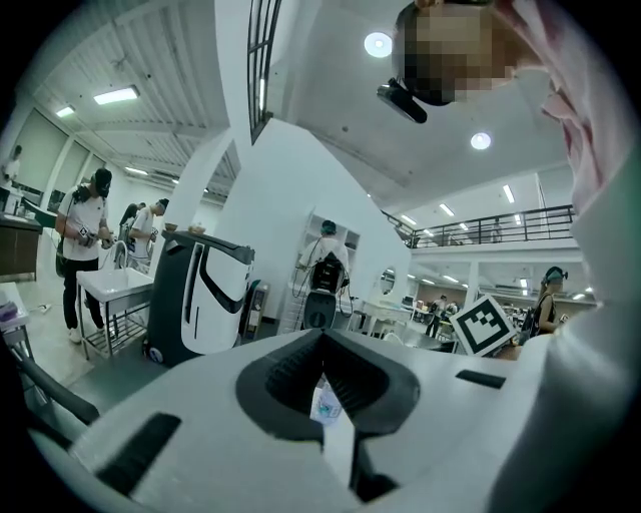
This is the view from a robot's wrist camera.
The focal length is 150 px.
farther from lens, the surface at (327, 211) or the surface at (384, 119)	surface at (384, 119)
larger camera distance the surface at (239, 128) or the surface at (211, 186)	surface at (211, 186)
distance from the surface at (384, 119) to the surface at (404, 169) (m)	2.30
